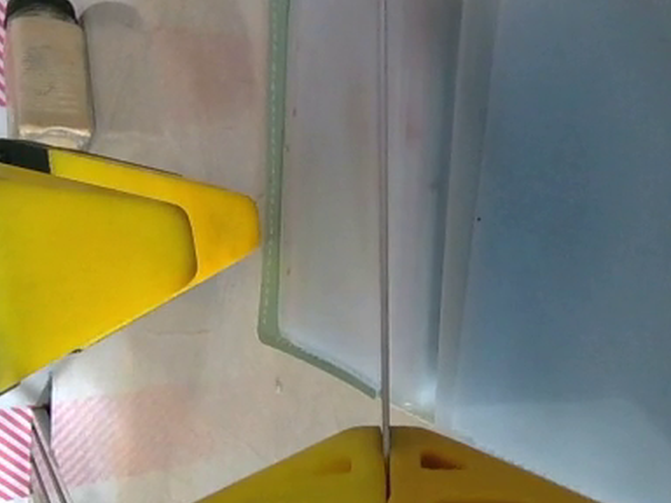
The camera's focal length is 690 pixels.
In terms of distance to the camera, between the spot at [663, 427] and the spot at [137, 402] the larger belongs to the spot at [137, 402].
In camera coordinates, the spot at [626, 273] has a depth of 10.0 centimeters.
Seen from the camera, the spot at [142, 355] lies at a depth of 33.8 centimeters.
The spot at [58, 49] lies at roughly 41.9 centimeters from the camera.
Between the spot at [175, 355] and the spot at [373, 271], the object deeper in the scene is the spot at [175, 355].
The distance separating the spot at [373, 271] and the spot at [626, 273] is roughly 6.8 centimeters.
